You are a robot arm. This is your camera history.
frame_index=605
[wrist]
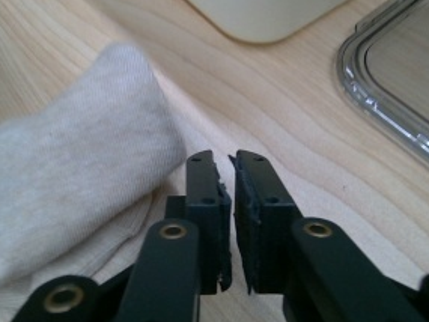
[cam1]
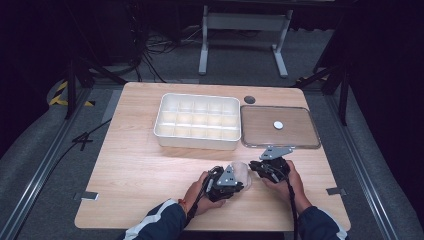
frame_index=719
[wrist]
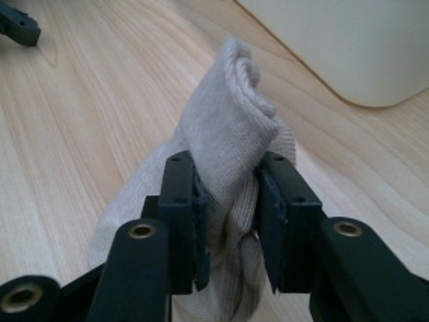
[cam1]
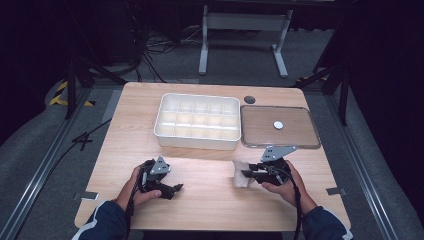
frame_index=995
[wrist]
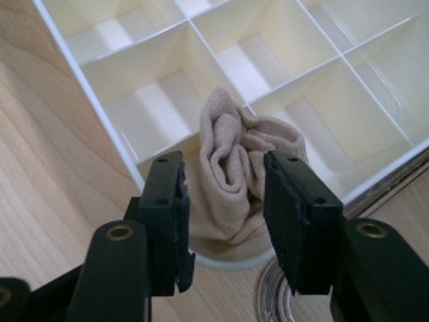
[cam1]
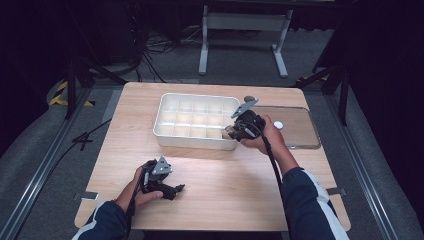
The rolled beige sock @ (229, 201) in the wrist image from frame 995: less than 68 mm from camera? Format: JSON {"value": false}
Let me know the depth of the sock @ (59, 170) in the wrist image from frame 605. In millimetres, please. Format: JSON {"value_mm": 95}
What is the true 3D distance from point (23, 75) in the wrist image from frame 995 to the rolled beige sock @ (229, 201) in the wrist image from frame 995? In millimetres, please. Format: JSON {"value_mm": 160}
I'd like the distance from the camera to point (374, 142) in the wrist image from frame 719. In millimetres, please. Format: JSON {"value_mm": 179}
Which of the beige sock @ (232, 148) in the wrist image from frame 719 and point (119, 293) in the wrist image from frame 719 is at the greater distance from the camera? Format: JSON {"value": "beige sock @ (232, 148) in the wrist image from frame 719"}
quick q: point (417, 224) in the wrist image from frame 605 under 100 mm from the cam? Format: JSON {"value": false}
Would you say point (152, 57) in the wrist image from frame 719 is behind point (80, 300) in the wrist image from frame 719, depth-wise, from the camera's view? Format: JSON {"value": true}
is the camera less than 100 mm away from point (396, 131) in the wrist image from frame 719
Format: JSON {"value": false}
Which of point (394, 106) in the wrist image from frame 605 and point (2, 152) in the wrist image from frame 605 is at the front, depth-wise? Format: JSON {"value": "point (2, 152) in the wrist image from frame 605"}
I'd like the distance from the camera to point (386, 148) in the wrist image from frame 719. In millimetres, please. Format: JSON {"value_mm": 177}
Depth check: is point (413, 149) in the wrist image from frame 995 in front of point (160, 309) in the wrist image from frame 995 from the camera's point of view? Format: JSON {"value": true}
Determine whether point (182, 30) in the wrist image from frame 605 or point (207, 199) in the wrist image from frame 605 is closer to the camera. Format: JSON {"value": "point (207, 199) in the wrist image from frame 605"}
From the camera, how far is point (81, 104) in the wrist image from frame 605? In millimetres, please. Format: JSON {"value_mm": 97}
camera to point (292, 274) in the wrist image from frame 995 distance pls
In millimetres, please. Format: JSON {"value_mm": 77}
